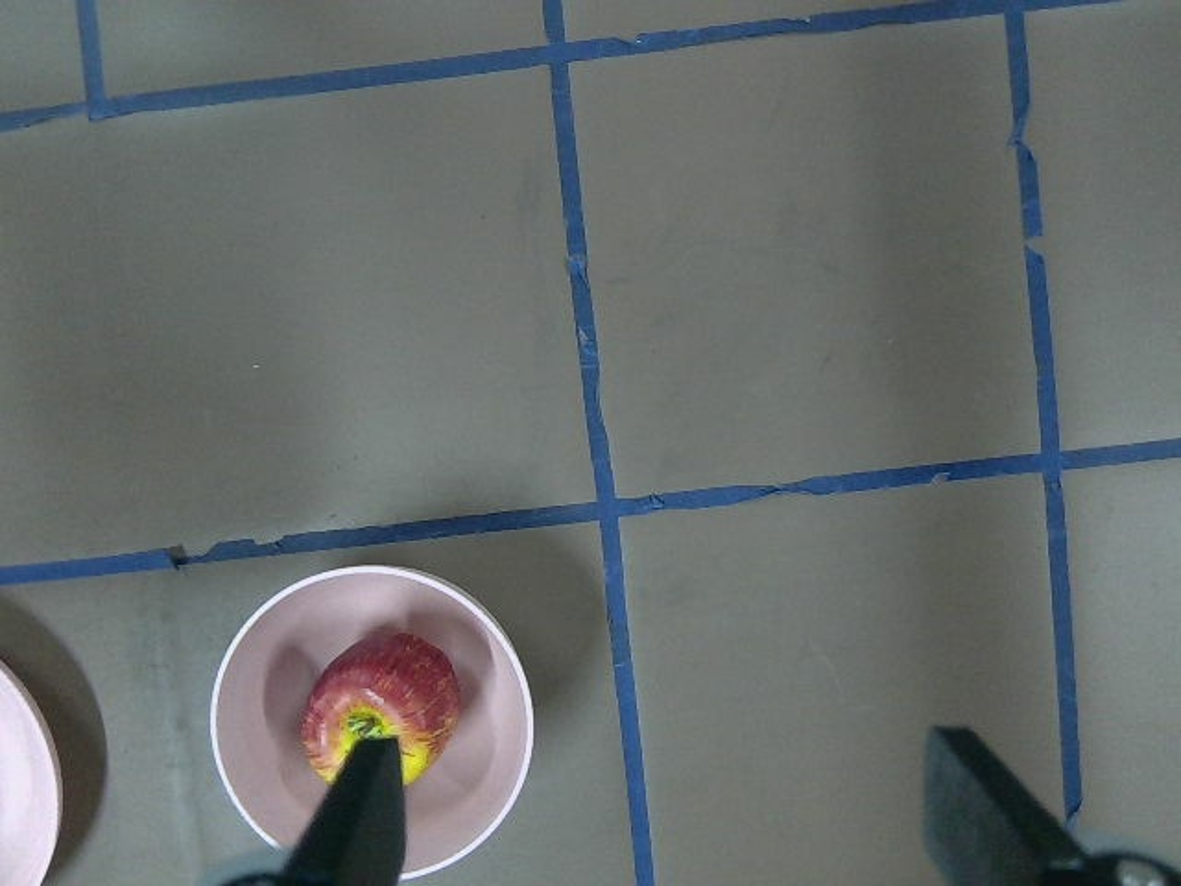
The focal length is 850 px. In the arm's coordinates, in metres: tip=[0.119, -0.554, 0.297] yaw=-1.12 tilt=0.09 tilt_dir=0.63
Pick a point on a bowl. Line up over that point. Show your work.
Bowl: at (482, 648)
Where the gripper would land: (628, 549)
Offset right in the picture ≈ -0.079 m
Offset up in the picture ≈ -0.051 m
Picture right, in the arm's axes = (cos(yaw), sin(yaw)) = (cos(-1.12), sin(-1.12)) = (0.436, -0.900)
Picture up, in the arm's axes = (-sin(yaw), cos(yaw)) = (0.900, 0.436)
Move = offset right × picture right + offset up × picture up = -0.079 × (0.436, -0.900) + (-0.051) × (0.900, 0.436) = (-0.080, 0.049) m
New position = tip + move = (0.119, -0.554) + (-0.080, 0.049) = (0.039, -0.505) m
Distance to move = √((-0.080)² + 0.049²) = 0.094 m
Lined up before moving (within 0.02 m)? 0.094 ≥ 0.02, so no
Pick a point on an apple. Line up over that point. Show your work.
Apple: at (384, 709)
Where the gripper would land: (628, 549)
Offset right in the picture ≈ -0.118 m
Offset up in the picture ≈ -0.067 m
Picture right, in the arm's axes = (cos(yaw), sin(yaw)) = (cos(-1.12), sin(-1.12)) = (0.436, -0.900)
Picture up, in the arm's axes = (-sin(yaw), cos(yaw)) = (0.900, 0.436)
Move = offset right × picture right + offset up × picture up = -0.118 × (0.436, -0.900) + (-0.067) × (0.900, 0.436) = (-0.112, 0.077) m
New position = tip + move = (0.119, -0.554) + (-0.112, 0.077) = (0.007, -0.477) m
Distance to move = √((-0.112)² + 0.077²) = 0.136 m
Lined up before moving (within 0.02 m)? 0.136 ≥ 0.02, so no
